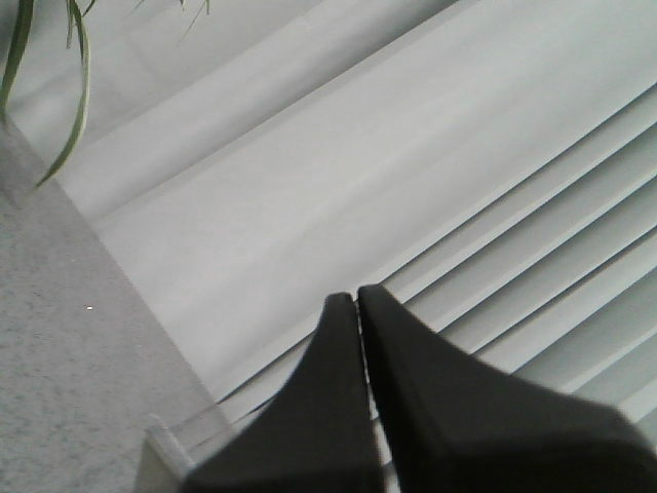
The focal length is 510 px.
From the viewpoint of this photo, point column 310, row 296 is 66cm away.
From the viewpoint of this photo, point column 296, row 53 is 63cm away.
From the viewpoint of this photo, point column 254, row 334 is 66cm away.
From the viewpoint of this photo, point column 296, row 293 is 66cm away.
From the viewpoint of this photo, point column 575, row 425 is 5cm away.
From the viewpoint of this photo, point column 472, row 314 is 67cm away.
